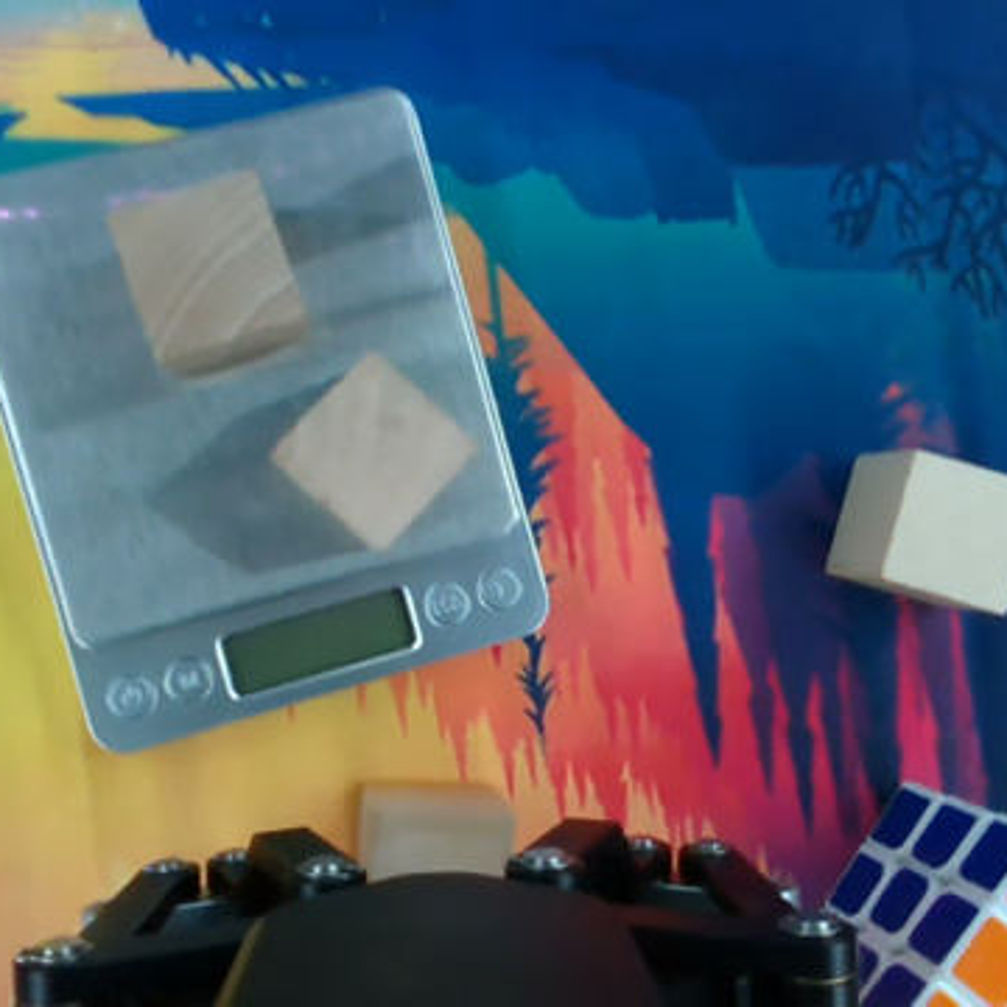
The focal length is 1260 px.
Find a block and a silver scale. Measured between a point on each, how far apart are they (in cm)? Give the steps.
Block: pixel (932, 518), depth ≈ 28.2 cm
Silver scale: pixel (239, 611), depth ≈ 27.9 cm
Gap in the image plane ≈ 15.6 cm
Depth gap = 28.2 - 27.9 = 0.3 cm
Total distance = √(gap in the image plane² + depth gap²) = √(15.6² + 0.3²) = 15.6 cm
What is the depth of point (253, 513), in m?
0.28
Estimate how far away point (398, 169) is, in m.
0.28
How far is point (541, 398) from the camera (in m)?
0.30
